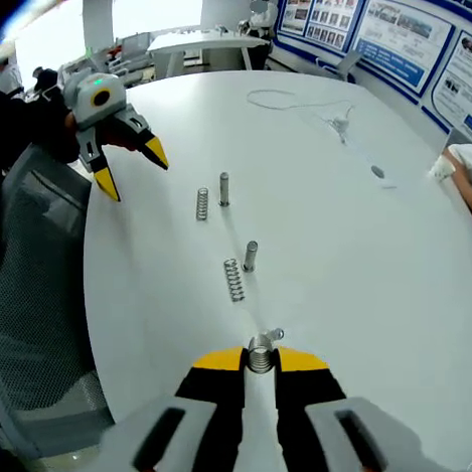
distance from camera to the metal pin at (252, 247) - 22 centimetres
